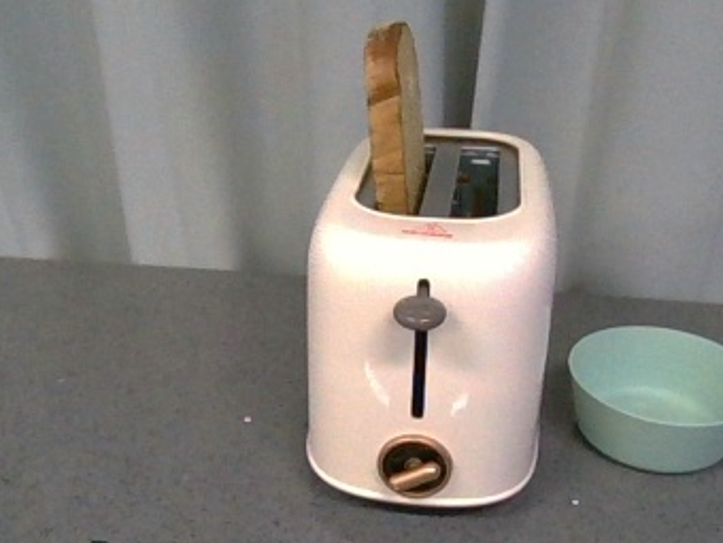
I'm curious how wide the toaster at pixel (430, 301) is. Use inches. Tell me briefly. 4.7 inches or so.
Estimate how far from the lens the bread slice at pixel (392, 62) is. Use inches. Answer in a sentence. That's 16.9 inches.
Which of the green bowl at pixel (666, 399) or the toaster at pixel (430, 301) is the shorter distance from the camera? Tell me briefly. The toaster, I think.
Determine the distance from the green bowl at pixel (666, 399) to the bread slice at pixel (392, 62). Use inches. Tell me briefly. Roughly 11.8 inches in a straight line.
